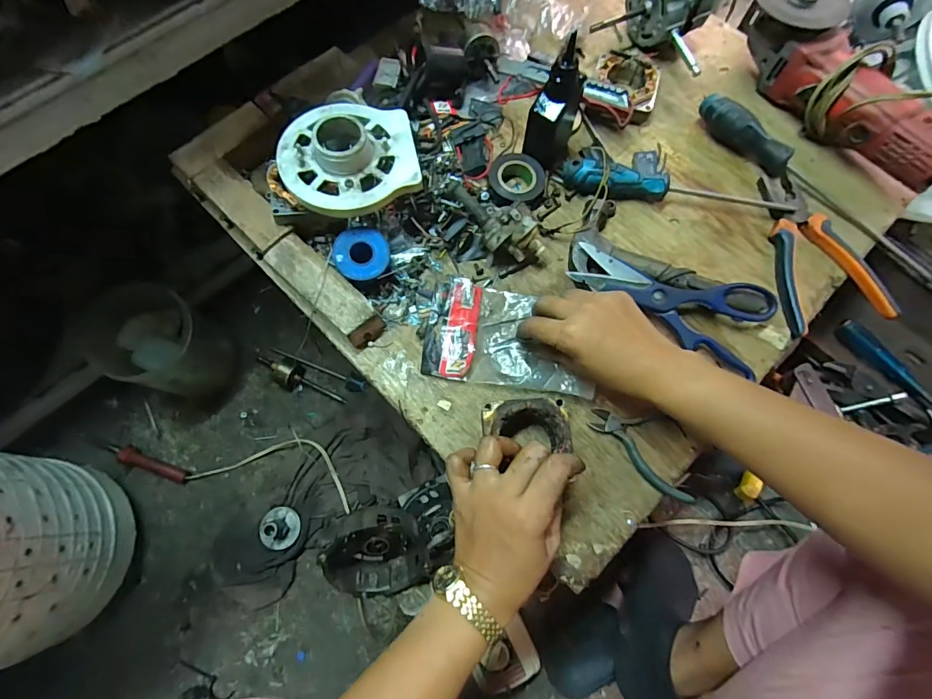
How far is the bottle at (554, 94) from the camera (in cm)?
45.4
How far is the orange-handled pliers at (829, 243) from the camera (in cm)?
46.8
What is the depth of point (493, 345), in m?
0.424
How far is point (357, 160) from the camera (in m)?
0.396
